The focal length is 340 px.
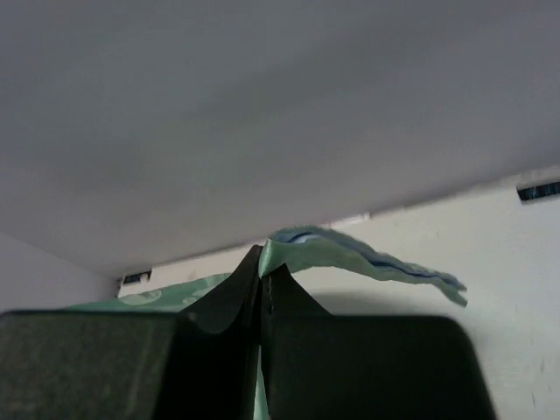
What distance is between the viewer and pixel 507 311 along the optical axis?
0.51m

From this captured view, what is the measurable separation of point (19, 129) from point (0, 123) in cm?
2.6

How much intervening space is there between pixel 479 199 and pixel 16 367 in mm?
710

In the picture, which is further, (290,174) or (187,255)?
(187,255)

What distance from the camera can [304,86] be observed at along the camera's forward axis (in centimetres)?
46.9

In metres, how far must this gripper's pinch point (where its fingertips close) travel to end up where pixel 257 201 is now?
0.55

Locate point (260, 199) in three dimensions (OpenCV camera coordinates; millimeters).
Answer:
(-40, -31, 685)

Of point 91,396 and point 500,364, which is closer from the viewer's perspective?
point 91,396

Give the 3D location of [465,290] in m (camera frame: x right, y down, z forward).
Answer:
(0.301, 0.122, 0.553)

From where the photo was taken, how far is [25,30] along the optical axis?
0.41m

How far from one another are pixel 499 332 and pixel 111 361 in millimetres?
602

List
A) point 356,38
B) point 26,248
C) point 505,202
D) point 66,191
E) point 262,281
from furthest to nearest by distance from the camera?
point 26,248 → point 66,191 → point 505,202 → point 356,38 → point 262,281

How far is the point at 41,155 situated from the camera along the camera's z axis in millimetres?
589

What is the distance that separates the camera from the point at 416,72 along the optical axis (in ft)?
1.47

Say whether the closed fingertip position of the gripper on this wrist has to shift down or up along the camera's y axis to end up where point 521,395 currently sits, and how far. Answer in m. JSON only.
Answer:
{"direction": "down", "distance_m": 0.225}

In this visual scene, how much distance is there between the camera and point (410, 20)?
39.2 centimetres

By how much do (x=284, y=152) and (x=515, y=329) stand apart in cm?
44.0

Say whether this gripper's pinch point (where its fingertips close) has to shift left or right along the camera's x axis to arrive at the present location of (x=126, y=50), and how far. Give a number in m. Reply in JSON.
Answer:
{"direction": "left", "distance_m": 0.188}

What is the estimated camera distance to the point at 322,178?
0.63 m

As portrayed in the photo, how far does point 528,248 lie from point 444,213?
142mm

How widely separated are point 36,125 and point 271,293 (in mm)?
604

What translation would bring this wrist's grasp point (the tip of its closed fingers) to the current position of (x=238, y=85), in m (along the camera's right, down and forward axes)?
(-0.051, -0.195, 0.320)

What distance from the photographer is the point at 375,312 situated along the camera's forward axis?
1.975 feet

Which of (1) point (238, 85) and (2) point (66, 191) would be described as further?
(2) point (66, 191)

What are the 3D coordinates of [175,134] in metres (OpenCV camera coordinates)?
(-0.167, -0.129, 0.544)

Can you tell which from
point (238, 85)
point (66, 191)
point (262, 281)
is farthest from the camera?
point (66, 191)

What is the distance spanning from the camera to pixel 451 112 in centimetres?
49.9
